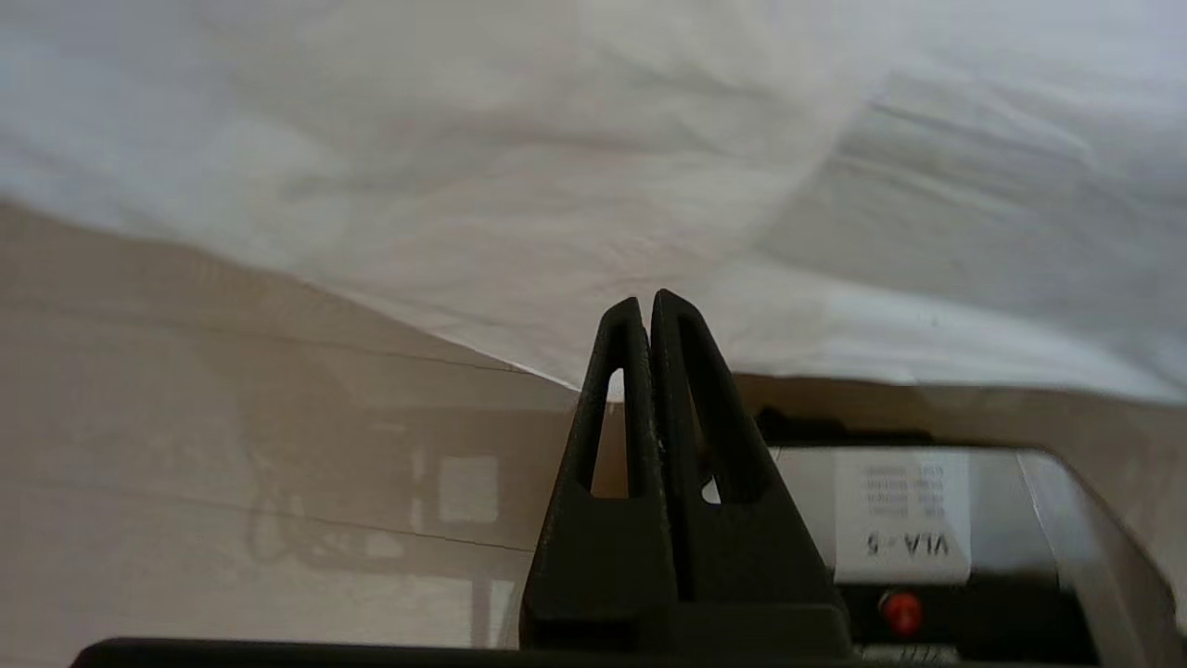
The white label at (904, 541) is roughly 4.0 inches across.
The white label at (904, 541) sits 17.8 inches from the camera.
